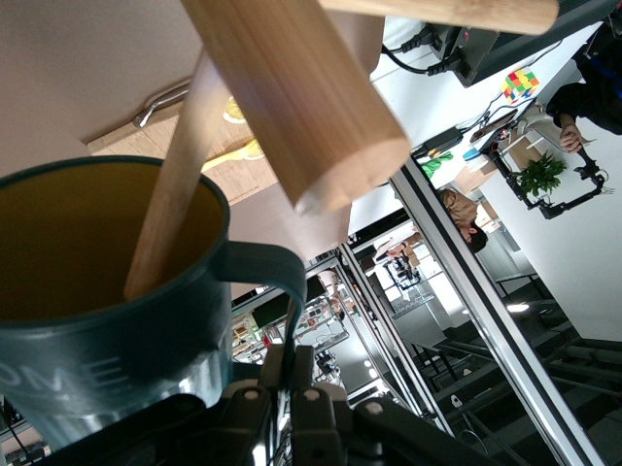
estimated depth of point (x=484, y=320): 0.52 metres
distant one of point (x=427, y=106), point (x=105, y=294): Point (x=427, y=106)
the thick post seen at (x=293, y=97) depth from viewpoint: 0.06 metres
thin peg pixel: (x=176, y=185)
